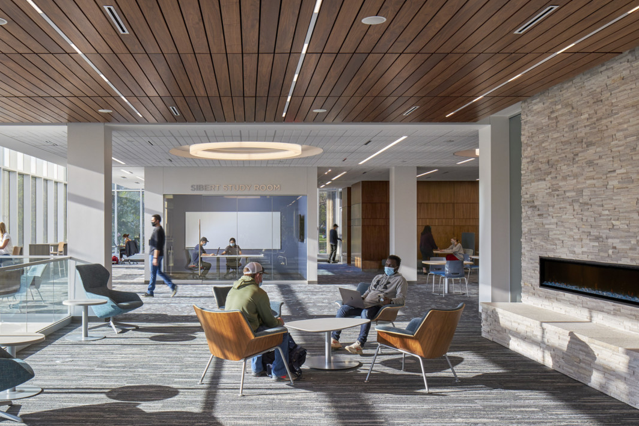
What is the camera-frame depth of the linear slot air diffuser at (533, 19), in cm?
485.7
